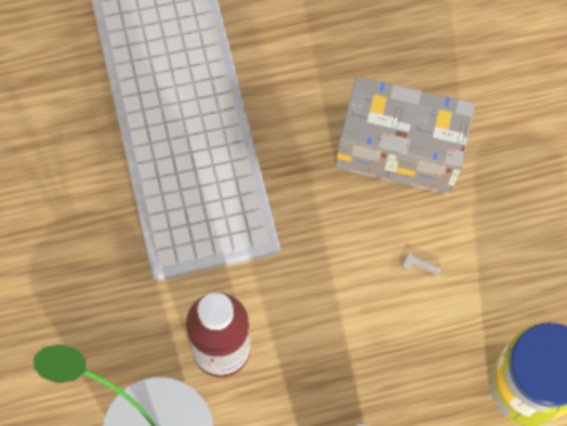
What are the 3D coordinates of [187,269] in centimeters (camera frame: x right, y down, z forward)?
(-9.5, 5.6, 121.7)

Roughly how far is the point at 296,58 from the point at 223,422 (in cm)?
39.7

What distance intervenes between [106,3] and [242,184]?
251 mm

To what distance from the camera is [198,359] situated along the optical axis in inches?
45.58

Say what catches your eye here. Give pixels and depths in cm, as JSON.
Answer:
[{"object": "keyboard", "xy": [181, 113], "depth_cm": 127.2}, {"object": "box", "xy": [404, 135], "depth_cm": 119.8}, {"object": "jar", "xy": [542, 374], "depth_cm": 109.6}]

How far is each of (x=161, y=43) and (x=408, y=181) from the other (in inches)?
11.74

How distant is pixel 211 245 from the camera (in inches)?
48.23

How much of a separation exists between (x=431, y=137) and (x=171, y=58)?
29.1 cm

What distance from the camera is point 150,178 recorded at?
1.248 m

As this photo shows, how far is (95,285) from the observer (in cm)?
122.4

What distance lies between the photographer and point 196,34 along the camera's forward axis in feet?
4.263

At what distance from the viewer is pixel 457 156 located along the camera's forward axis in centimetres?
119.2

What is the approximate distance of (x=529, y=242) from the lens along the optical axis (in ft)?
4.088

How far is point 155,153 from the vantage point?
125.4cm

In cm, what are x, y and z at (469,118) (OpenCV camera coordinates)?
(18.4, -9.4, 120.6)
